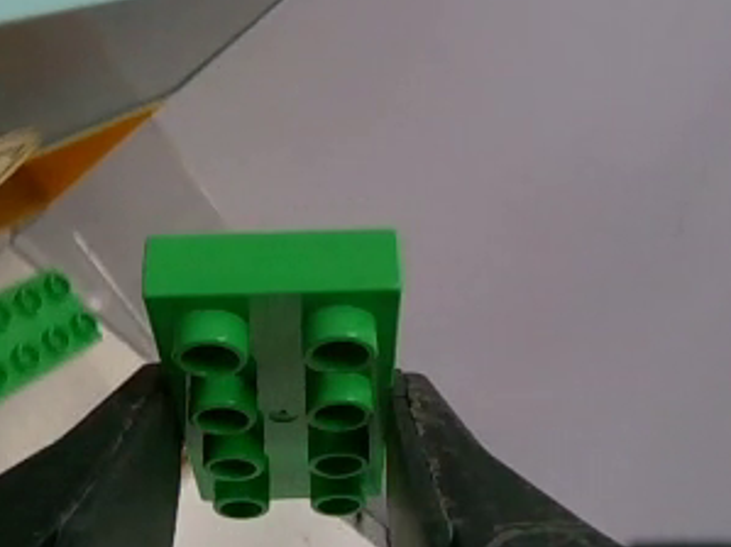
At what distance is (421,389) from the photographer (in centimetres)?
13.4

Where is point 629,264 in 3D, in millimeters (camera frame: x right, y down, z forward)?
(140, -4, 519)

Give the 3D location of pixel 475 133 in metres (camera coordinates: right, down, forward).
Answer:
(0.054, -0.070, 0.481)

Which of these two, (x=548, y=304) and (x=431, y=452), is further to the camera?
(x=548, y=304)

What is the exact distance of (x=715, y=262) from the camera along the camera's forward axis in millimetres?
508

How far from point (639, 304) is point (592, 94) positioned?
0.426 ft

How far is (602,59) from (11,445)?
1.046 ft

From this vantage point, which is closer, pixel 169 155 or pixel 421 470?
pixel 421 470

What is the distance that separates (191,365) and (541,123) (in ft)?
1.244

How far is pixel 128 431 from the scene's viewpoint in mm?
112

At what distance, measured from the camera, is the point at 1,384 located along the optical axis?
290 mm

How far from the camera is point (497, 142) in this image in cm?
48.3

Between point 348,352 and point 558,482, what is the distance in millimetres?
516

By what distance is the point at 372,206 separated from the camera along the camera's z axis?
1.662 feet

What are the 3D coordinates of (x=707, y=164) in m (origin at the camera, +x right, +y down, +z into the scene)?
(0.168, -0.053, 0.479)

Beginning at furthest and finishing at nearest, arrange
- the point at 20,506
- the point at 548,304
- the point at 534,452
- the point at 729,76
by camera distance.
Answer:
the point at 534,452 > the point at 548,304 > the point at 729,76 > the point at 20,506

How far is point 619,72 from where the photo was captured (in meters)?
0.457

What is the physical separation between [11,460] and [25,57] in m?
0.259

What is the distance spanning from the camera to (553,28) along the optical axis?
448mm

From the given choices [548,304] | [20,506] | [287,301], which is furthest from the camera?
[548,304]

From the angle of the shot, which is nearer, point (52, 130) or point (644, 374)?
point (52, 130)

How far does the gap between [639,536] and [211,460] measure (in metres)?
0.557

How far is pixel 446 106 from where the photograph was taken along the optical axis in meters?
0.473
